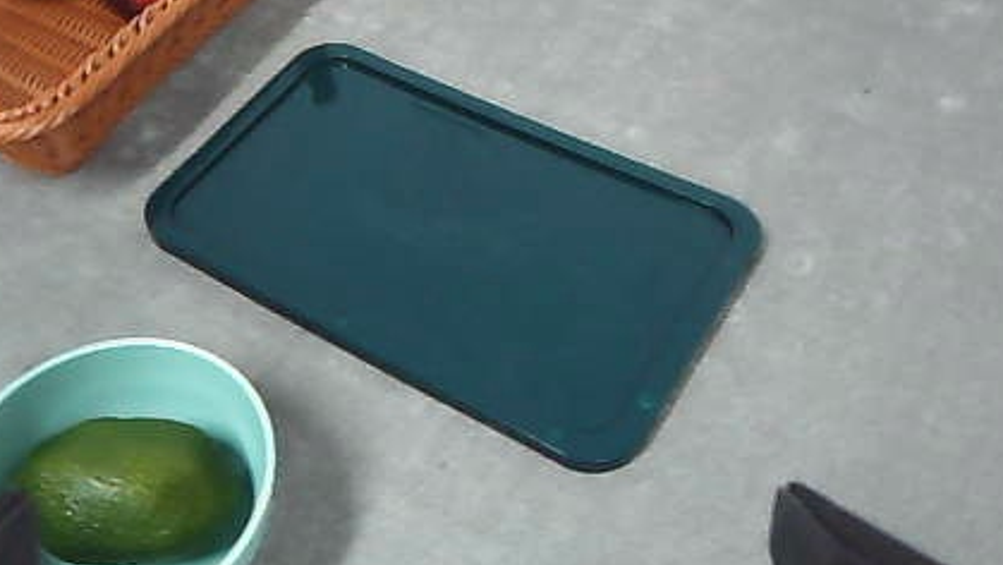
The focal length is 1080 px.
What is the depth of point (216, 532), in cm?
41.2
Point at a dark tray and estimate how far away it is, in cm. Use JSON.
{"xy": [532, 276], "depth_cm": 49.7}
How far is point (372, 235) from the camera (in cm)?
51.8
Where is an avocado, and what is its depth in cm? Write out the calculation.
Pixel: (128, 491)
Opposite edges: (131, 420), (131, 563)
Size in pixels = 563 - 420 = 143 px
Real size ≈ 5.2 cm
Depth = focal length * real size / size in pixels = 1080 * 5.2 / 143 = 39.3 cm
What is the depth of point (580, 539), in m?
0.419
